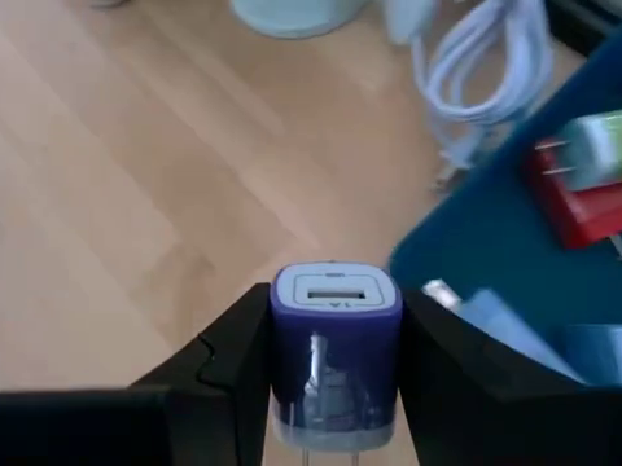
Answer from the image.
<question>Please tell me the depth of point x=603, y=180 as seen from the camera. (Unit: cm) Round it.</question>
<answer>20 cm</answer>
<question>How far from the camera would you say point x=240, y=432 is? (Unit: cm) Round it.</question>
<answer>6 cm</answer>
<question>So how far away from us is point x=66, y=300 in this picture? (Unit: cm) Round it.</question>
<answer>25 cm</answer>
<question>Can you tell how far point x=614, y=89 is from the camera? (Unit: cm) Round it.</question>
<answer>23 cm</answer>
<question>Estimate how far from the lens point x=270, y=210 is. (Unit: cm) Round it.</question>
<answer>25 cm</answer>
<question>what is distance of point x=498, y=304 to the camera
(Unit: cm) Round it.</question>
<answer>18 cm</answer>
